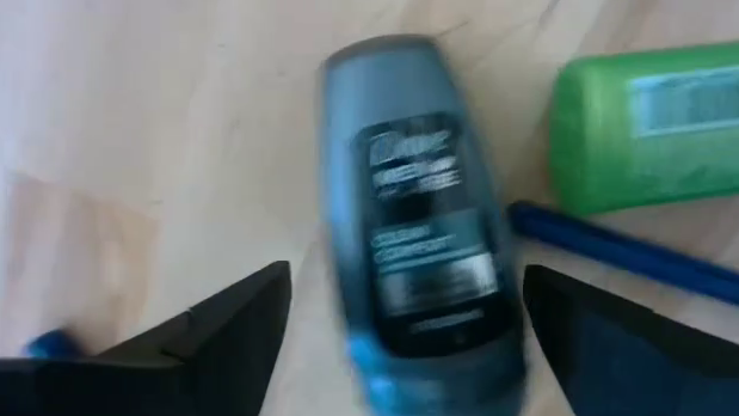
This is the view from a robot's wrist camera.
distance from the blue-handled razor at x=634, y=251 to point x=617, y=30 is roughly 4 inches
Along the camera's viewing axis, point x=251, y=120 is 6 inches out.
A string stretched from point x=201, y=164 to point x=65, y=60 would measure 2 inches.
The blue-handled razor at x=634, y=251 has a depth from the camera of 6 inches.
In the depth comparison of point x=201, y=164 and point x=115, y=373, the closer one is point x=115, y=373.
